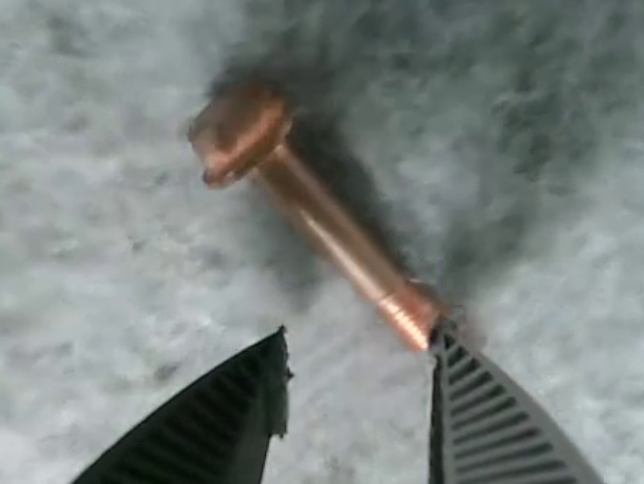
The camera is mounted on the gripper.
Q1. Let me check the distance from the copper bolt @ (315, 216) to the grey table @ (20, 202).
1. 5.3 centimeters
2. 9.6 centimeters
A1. 1

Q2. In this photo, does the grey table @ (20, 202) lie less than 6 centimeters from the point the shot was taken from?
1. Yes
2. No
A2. 2

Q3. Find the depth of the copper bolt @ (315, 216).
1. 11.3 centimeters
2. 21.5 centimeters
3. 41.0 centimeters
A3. 1

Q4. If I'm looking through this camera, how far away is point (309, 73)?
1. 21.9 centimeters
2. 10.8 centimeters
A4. 2

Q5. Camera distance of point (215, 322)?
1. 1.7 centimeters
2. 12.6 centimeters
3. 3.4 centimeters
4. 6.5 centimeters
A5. 2

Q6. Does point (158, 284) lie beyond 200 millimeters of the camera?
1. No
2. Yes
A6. 1

